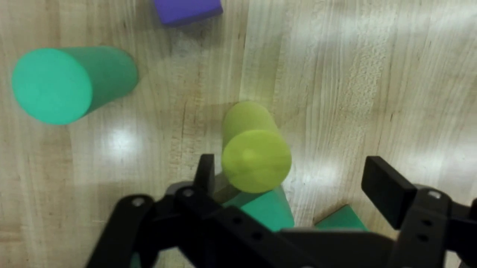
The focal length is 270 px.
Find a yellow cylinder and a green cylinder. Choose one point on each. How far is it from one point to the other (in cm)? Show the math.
Yellow cylinder: pixel (255, 152), depth ≈ 14.5 cm
Green cylinder: pixel (68, 79), depth ≈ 13.3 cm
Offset in the image plane ≈ 9.9 cm
Depth offset = 14.5 - 13.3 = 1.2 cm
Distance = sqrt(offset in the image plane^2 + depth offset^2) = sqrt(9.9^2 + 1.2^2) = 10.0 cm
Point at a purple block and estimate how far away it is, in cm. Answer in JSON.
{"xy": [181, 12], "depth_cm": 15.8}
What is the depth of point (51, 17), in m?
0.196
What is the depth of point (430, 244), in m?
0.079
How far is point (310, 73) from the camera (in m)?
0.209
